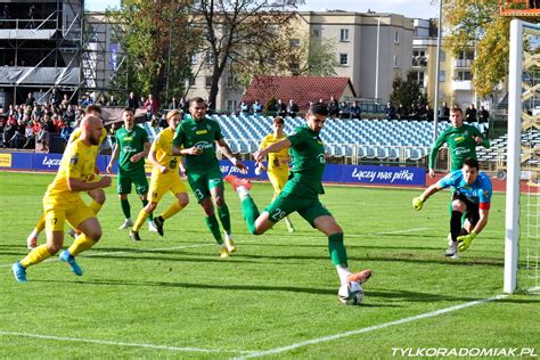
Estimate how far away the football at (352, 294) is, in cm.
1143.8
